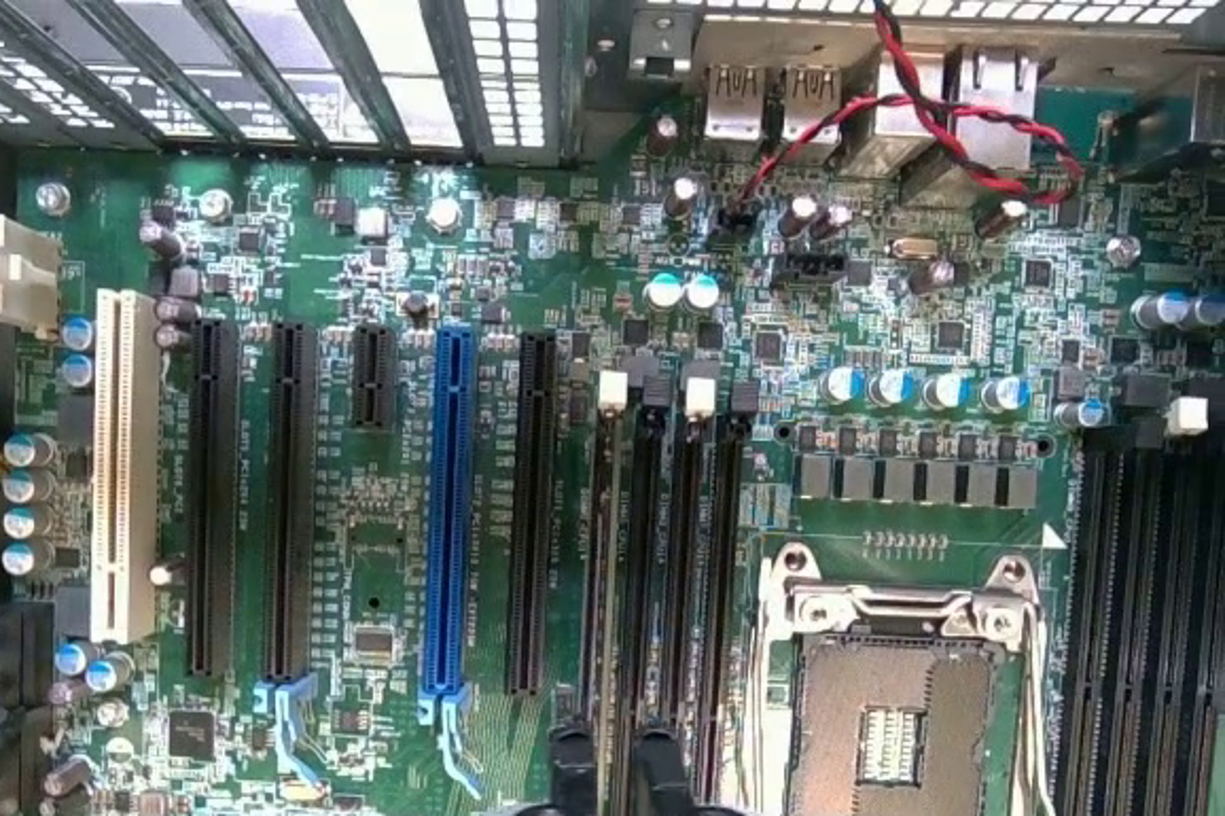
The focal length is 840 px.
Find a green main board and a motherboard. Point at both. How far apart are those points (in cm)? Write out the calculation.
Green main board: pixel (569, 263), depth ≈ 21.0 cm
Motherboard: pixel (435, 465), depth ≈ 20.7 cm
Gap across the image ≈ 6.1 cm
Depth gap = 21.0 − 20.7 = 0.3 cm
Total distance = √(gap across the image² + depth gap²) = √(6.1² + 0.3²) = 6.1 cm
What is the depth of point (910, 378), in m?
0.203
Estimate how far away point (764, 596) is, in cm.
21.2
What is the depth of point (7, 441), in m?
0.212
